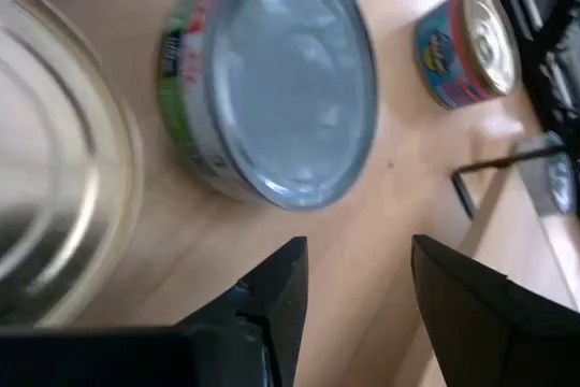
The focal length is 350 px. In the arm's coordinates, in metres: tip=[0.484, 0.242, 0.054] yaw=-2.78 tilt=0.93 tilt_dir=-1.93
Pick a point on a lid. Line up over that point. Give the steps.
Lid: at (290, 86)
Going straight down, the gripper lands at: (263, 264)
Gap right in the image: about -0.017 m, ignoring height (the point only appears right of the landing spot because of the viewpoint)
Gap up in the image: about 0.059 m
Image right, in the arm's axes = (cos(yaw), sin(yaw)) = (cos(-2.78), sin(-2.78)) = (-0.935, -0.354)
Image up, in the arm's axes = (-sin(yaw), cos(yaw)) = (0.354, -0.935)
Move = gap right * image right + gap up * image up = -0.017 * (-0.935, -0.354) + 0.059 * (0.354, -0.935) = (0.037, -0.049) m
Goal = tip + move = (0.484, 0.242) + (0.037, -0.049) = (0.521, 0.193) m
Length of the move = sqrt(0.037^2 + (-0.049)^2) = 0.061 m
Lined up before the move (within 0.02 m)? 0.061 >= 0.02, so no
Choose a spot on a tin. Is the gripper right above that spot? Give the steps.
Tin: at (467, 53)
Going straight down, the gripper lands at: (263, 264)
Gap right in the image: about 0.118 m
Gap up in the image: about 0.140 m
Image right, in the arm's axes = (cos(yaw), sin(yaw)) = (cos(-2.78), sin(-2.78)) = (-0.935, -0.354)
Image up, in the arm's axes = (-sin(yaw), cos(yaw)) = (0.354, -0.935)
Move = gap right * image right + gap up * image up = 0.118 * (-0.935, -0.354) + 0.140 * (0.354, -0.935) = (-0.061, -0.173) m
Goal = tip + move = (0.484, 0.242) + (-0.061, -0.173) = (0.423, 0.069) m
Length of the move = sqrt((-0.061)^2 + (-0.173)^2) = 0.183 m
Lined up (within 0.02 m)? 0.183 >= 0.02, so no
